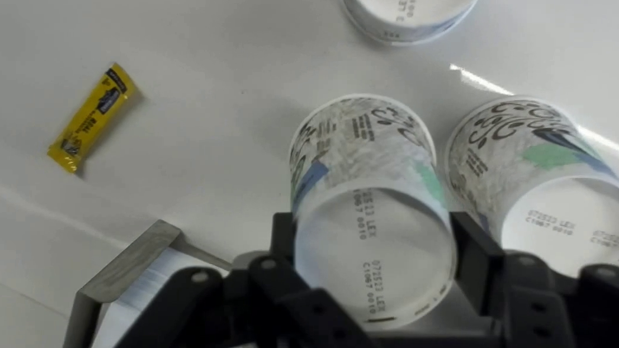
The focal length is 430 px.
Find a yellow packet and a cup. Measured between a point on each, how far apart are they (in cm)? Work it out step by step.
Yellow packet: at (115, 88), depth: about 33.8 cm
Cup: at (535, 185), depth: about 19.8 cm
Gap in the image plane: about 26.0 cm
Depth gap = 33.8 - 19.8 = 14.0 cm
Total distance = sqrt(gap in the image plane^2 + depth gap^2) = sqrt(26.0^2 + 14.0^2) = 29.5 cm
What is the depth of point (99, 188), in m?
0.38
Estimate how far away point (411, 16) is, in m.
0.17
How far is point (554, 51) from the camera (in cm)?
27.3
